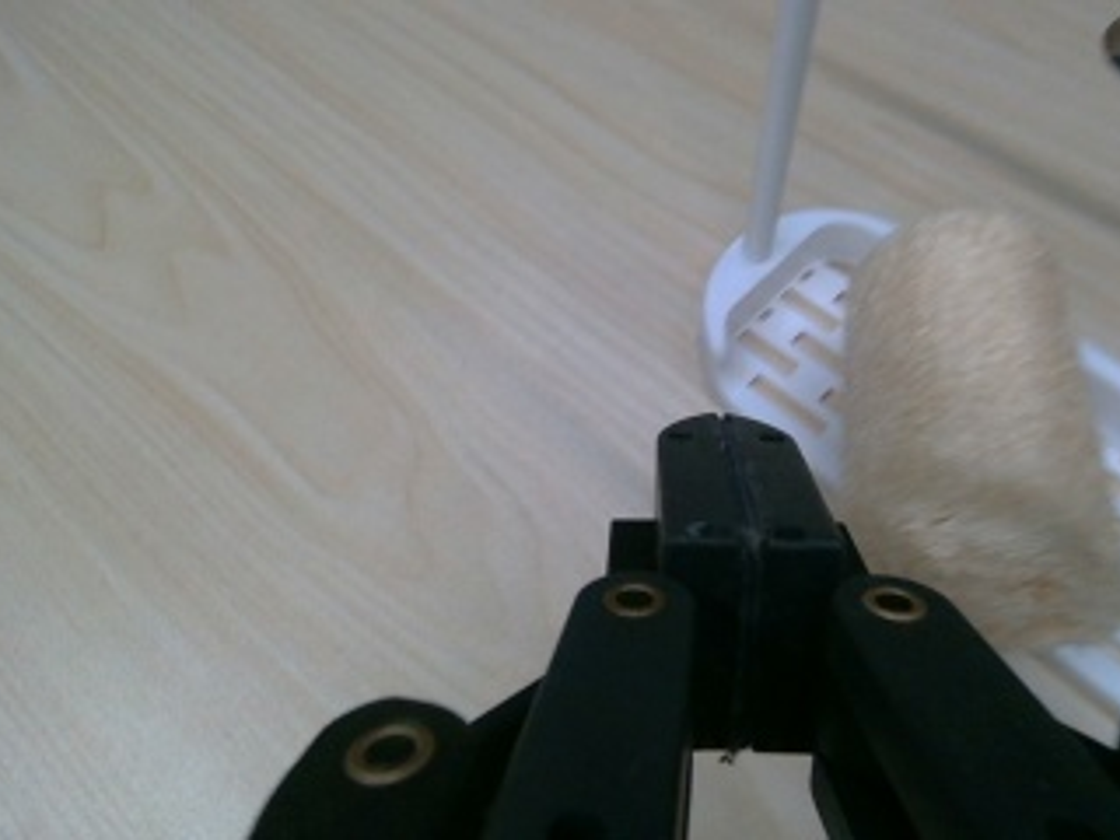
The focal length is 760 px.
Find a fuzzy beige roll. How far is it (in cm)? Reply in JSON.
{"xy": [974, 509], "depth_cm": 12.1}
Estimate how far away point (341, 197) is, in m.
0.226
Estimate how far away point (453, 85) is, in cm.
24.8
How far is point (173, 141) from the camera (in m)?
0.238
